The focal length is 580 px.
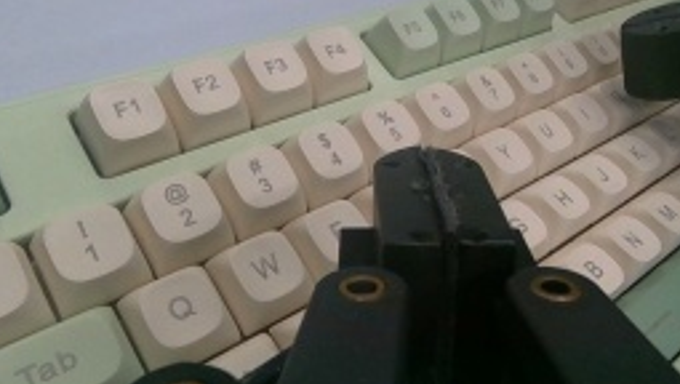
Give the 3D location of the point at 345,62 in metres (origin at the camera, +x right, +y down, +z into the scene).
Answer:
(0.002, -0.034, 0.154)

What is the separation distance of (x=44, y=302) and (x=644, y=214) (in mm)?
147

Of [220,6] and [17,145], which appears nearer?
[17,145]

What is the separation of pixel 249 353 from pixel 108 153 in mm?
53

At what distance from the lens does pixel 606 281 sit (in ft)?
0.453

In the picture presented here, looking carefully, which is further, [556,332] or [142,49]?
[142,49]

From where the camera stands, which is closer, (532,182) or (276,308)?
(276,308)

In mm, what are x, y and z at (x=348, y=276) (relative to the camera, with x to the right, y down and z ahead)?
(1, 11, 75)

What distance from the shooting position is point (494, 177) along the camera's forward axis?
0.497 ft

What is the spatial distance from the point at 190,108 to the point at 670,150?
0.144 metres

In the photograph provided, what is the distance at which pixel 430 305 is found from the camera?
0.079 m

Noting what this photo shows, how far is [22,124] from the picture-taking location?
5.08 inches

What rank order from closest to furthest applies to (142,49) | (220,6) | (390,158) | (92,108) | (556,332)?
(556,332) < (390,158) < (92,108) < (142,49) < (220,6)

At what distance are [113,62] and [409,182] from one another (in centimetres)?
13.3

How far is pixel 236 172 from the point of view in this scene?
12.7 centimetres

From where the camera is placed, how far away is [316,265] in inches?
4.83

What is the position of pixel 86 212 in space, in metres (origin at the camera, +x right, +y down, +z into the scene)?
(-0.049, 0.004, 0.113)

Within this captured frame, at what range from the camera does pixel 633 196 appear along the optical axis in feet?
0.550

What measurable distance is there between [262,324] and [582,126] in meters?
0.113

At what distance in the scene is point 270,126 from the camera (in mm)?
145

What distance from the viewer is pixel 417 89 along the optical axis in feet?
0.551

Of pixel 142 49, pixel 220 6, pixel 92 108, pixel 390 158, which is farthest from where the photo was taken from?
pixel 220 6

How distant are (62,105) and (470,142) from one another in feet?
0.334
